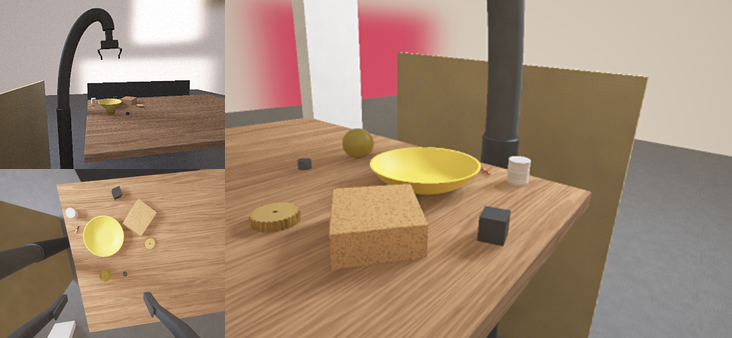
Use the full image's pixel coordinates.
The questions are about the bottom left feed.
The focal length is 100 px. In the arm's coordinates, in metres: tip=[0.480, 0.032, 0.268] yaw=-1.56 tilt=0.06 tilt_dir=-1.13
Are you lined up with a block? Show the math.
Block: pixel (116, 193)
Going straight down, the gripper lands at: (105, 249)
Error right in the image ≈ 0.051 m
Error up in the image ≈ 0.228 m
Image right, in the arm's axes = (cos(yaw), sin(yaw)) = (cos(-1.56), sin(-1.56)) = (0.011, -1.000)
Image up, in the arm's axes = (-sin(yaw), cos(yaw)) = (1.000, 0.011)
Move = error right * image right + error up * image up = 0.051 * (0.011, -1.000) + 0.228 * (1.000, 0.011) = (0.229, -0.048) m
New position = tip + move = (0.480, 0.032) + (0.229, -0.048) = (0.709, -0.016) m
Length of the move = sqrt(0.229^2 + (-0.048)^2) = 0.234 m
Lined up (within 0.02 m)? 0.234 >= 0.02, so no
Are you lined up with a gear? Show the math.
Gear: pixel (149, 243)
Going straight down, the gripper lands at: (105, 249)
Error right in the image ≈ 0.204 m
Error up in the image ≈ 0.022 m
Image right, in the arm's axes = (cos(yaw), sin(yaw)) = (cos(-1.56), sin(-1.56)) = (0.011, -1.000)
Image up, in the arm's axes = (-sin(yaw), cos(yaw)) = (1.000, 0.011)
Move = error right * image right + error up * image up = 0.204 * (0.011, -1.000) + 0.022 * (1.000, 0.011) = (0.024, -0.204) m
New position = tip + move = (0.480, 0.032) + (0.024, -0.204) = (0.504, -0.172) m
Length of the move = sqrt(0.024^2 + (-0.204)^2) = 0.205 m
Lined up (within 0.02 m)? 0.205 >= 0.02, so no
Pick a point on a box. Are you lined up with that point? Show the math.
Box: pixel (139, 218)
Going straight down, the gripper lands at: (105, 249)
Error right in the image ≈ 0.143 m
Error up in the image ≈ 0.133 m
Image right, in the arm's axes = (cos(yaw), sin(yaw)) = (cos(-1.56), sin(-1.56)) = (0.011, -1.000)
Image up, in the arm's axes = (-sin(yaw), cos(yaw)) = (1.000, 0.011)
Move = error right * image right + error up * image up = 0.143 * (0.011, -1.000) + 0.133 * (1.000, 0.011) = (0.135, -0.142) m
New position = tip + move = (0.480, 0.032) + (0.135, -0.142) = (0.615, -0.110) m
Length of the move = sqrt(0.135^2 + (-0.142)^2) = 0.196 m
Lined up (within 0.02 m)? 0.196 >= 0.02, so no
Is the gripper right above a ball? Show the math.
Ball: pixel (105, 275)
Going straight down, the gripper lands at: (105, 249)
Error right in the image ≈ -0.008 m
Error up in the image ≈ -0.111 m
Image right, in the arm's axes = (cos(yaw), sin(yaw)) = (cos(-1.56), sin(-1.56)) = (0.011, -1.000)
Image up, in the arm's axes = (-sin(yaw), cos(yaw)) = (1.000, 0.011)
Move = error right * image right + error up * image up = -0.008 * (0.011, -1.000) + (-0.111) * (1.000, 0.011) = (-0.111, 0.007) m
New position = tip + move = (0.480, 0.032) + (-0.111, 0.007) = (0.369, 0.039) m
Length of the move = sqrt((-0.111)^2 + 0.007^2) = 0.111 m
Lined up (within 0.02 m)? 0.111 >= 0.02, so no
